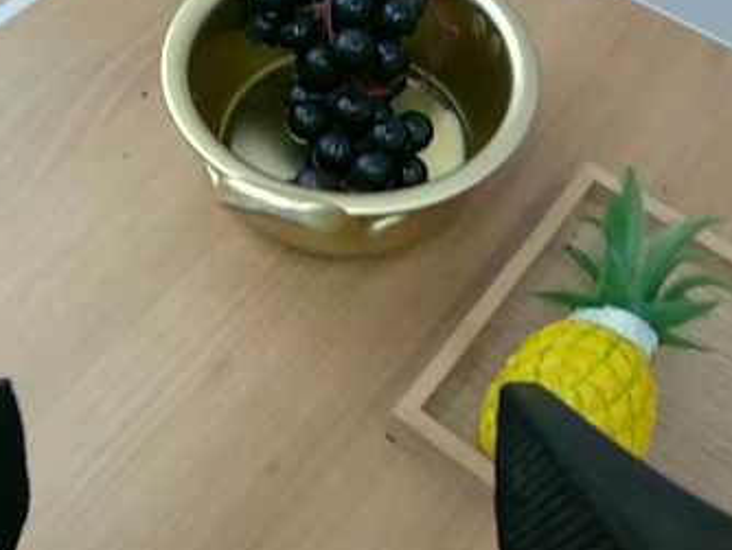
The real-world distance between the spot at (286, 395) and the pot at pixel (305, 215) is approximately 10 cm.
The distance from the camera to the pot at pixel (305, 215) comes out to 30 cm.
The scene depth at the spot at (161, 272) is 39 cm.
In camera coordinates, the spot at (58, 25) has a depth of 47 cm.
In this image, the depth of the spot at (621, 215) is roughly 34 cm.
